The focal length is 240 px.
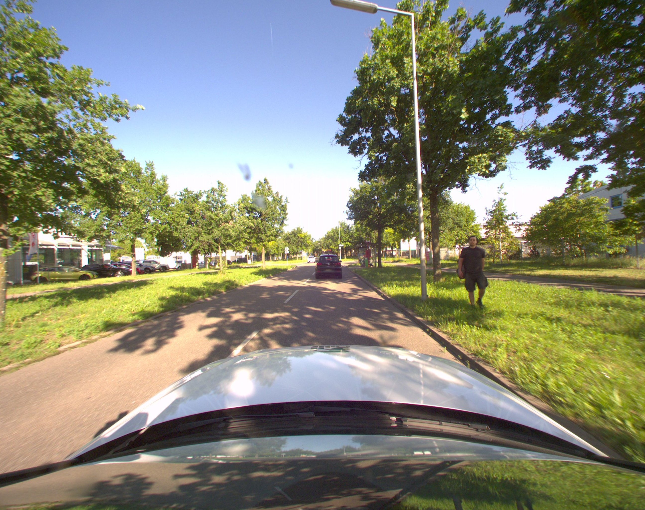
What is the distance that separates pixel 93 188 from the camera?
832 cm

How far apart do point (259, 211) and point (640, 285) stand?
26.2m

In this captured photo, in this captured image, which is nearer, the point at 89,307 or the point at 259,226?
the point at 89,307

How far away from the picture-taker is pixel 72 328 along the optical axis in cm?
536

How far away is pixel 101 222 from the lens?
1990 centimetres

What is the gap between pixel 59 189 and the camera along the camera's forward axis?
642 centimetres

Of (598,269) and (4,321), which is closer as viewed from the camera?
(4,321)

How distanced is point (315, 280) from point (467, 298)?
10.5 m

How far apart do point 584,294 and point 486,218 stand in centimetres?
1254

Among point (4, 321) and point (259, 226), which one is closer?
point (4, 321)

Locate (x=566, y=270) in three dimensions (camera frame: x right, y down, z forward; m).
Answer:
(12.61, 0.87, 12.72)

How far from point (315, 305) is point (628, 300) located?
7237 mm

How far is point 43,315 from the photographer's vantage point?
7164mm

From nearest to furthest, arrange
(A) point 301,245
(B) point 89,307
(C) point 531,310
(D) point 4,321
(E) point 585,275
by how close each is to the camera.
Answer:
1. (C) point 531,310
2. (D) point 4,321
3. (B) point 89,307
4. (E) point 585,275
5. (A) point 301,245

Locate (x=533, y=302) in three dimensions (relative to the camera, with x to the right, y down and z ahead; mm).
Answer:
(5223, 1231, 6098)

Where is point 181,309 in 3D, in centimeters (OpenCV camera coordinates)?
(-493, 185, 816)

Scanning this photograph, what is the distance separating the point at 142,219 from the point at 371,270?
22282 mm

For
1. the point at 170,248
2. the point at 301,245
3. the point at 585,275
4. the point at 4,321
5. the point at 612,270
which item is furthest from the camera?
the point at 301,245

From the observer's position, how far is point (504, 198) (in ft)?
55.1

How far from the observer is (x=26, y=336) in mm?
5112

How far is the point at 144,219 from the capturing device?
2328cm

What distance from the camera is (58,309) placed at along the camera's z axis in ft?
25.7

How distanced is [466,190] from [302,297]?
10.2 metres
